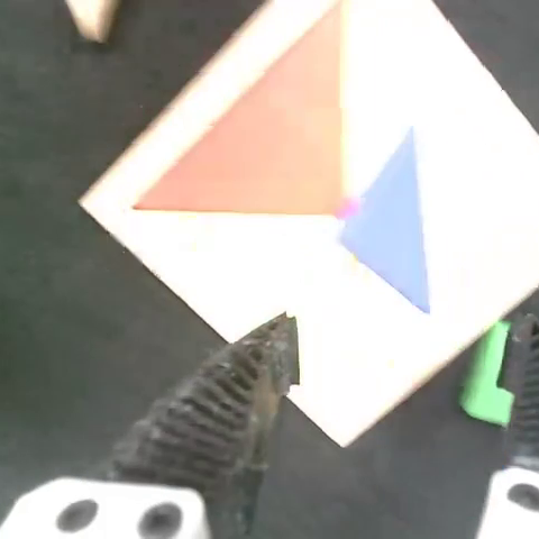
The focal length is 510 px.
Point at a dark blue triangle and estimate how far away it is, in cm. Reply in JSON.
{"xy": [392, 219], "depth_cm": 17.4}
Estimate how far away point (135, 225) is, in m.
0.165
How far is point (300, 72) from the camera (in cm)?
16.0
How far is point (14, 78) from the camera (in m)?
0.155
